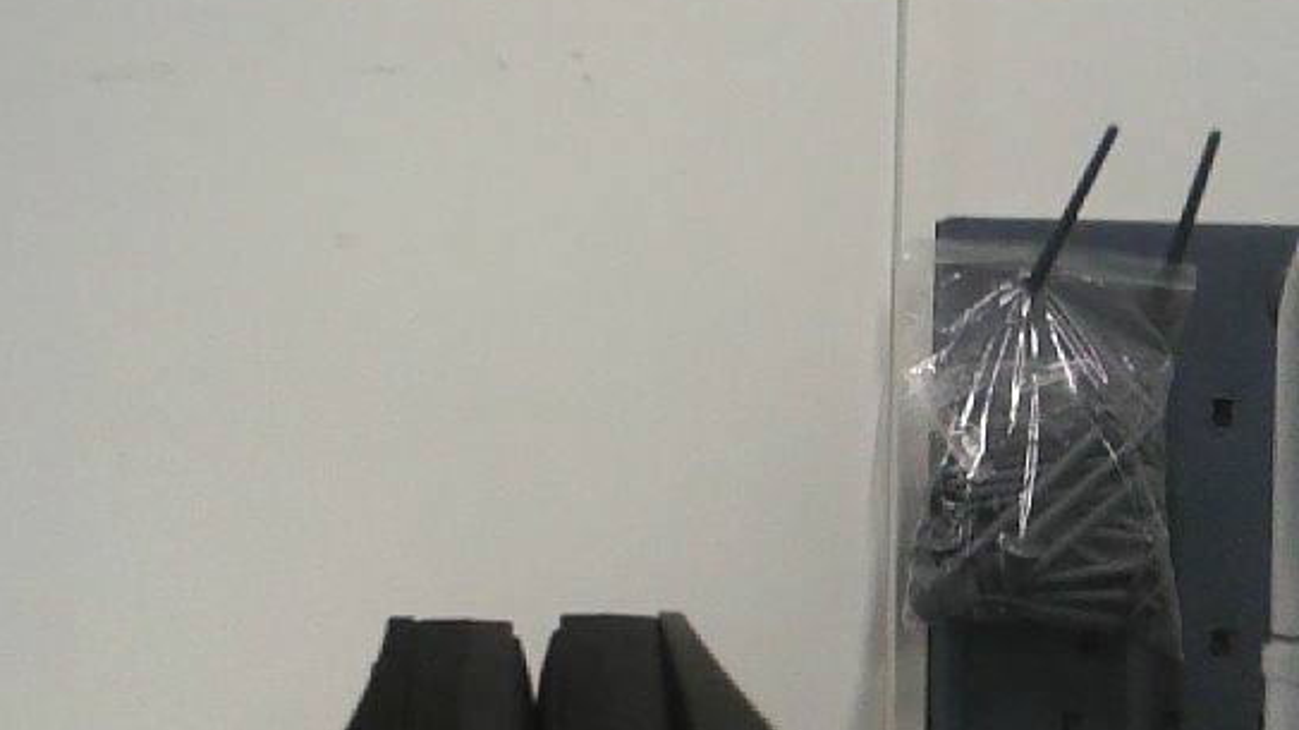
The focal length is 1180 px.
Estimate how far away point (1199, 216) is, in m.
0.855
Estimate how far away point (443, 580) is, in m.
0.851
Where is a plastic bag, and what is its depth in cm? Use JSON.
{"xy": [1041, 388], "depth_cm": 80.0}
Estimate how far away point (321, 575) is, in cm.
84.9
